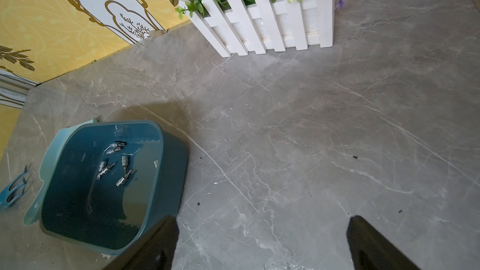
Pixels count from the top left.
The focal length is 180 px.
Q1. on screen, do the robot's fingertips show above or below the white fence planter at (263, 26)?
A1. below

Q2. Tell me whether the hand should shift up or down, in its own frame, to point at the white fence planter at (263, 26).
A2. up

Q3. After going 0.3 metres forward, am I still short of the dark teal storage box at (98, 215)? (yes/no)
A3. no

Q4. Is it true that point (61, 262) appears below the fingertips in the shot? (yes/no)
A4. yes

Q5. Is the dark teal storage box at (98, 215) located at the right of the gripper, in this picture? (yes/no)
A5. no

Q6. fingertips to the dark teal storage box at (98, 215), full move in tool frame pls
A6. left: 11.8 inches / down: 8.3 inches / forward: 6.5 inches

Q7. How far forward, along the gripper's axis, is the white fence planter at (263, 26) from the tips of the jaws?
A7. 9.7 inches

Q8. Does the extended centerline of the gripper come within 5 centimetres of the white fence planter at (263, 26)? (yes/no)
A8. no

